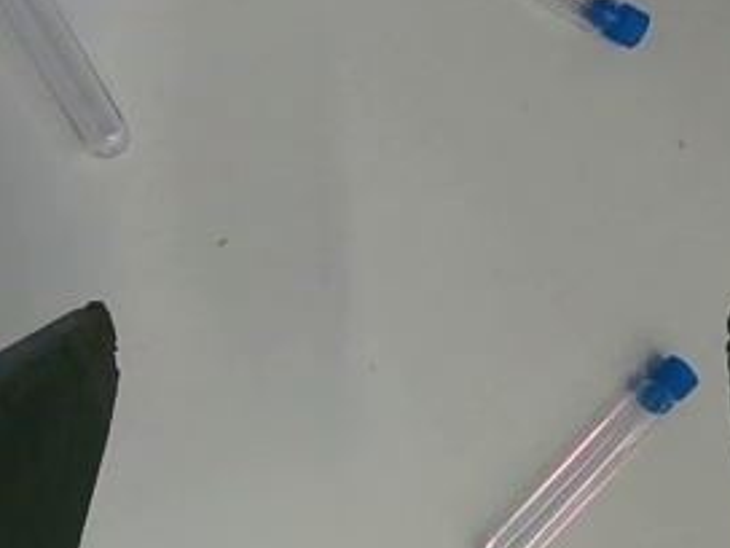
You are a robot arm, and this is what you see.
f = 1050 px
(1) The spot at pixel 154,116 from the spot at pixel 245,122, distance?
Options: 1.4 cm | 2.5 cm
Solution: 2.5 cm
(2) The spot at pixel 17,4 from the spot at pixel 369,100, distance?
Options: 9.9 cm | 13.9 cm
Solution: 9.9 cm
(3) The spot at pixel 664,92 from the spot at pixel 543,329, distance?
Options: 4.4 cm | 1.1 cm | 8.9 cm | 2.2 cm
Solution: 8.9 cm
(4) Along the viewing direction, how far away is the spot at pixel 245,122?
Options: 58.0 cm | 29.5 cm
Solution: 29.5 cm
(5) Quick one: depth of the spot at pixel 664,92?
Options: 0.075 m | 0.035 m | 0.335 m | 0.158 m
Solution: 0.335 m
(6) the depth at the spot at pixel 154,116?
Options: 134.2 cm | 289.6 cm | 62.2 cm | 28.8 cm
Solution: 28.8 cm
